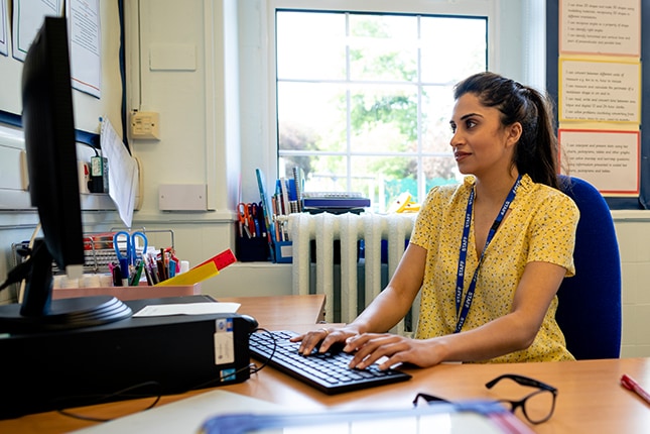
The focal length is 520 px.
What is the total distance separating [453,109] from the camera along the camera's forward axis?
1410 millimetres

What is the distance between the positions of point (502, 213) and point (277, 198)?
1.05 m

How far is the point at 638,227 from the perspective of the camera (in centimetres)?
229

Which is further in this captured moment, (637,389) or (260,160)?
(260,160)

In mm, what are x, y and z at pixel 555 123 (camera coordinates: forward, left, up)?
(2305, -1017, 411)

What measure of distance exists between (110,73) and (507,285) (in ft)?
4.97

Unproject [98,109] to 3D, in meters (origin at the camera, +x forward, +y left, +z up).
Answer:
(1.75, 0.76, 0.36)

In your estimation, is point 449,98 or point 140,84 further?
point 449,98

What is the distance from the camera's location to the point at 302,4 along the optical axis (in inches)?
92.6

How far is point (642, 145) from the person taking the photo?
2348 millimetres

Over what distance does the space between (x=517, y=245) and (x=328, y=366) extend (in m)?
0.65

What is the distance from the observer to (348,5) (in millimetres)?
2369

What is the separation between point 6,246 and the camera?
48.1 inches

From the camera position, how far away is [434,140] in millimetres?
2457

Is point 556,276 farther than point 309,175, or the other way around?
point 309,175

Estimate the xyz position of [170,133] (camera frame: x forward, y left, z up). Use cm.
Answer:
(198, 58, 32)

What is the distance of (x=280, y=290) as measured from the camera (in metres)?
2.07

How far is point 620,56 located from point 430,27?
84cm

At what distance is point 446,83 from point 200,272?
5.59 feet

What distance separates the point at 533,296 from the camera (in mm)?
1135

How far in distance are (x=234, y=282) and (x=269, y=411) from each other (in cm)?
143

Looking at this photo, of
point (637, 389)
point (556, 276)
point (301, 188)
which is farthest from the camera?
point (301, 188)

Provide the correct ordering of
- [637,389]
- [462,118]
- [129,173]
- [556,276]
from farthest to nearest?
1. [129,173]
2. [462,118]
3. [556,276]
4. [637,389]
